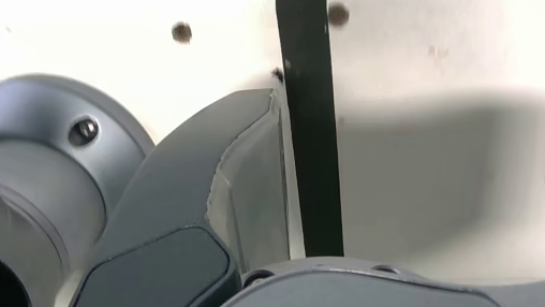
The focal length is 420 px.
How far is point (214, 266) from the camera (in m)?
0.068
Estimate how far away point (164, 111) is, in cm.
19.1
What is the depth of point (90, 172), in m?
0.184
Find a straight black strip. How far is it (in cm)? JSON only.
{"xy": [303, 13], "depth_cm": 16.6}
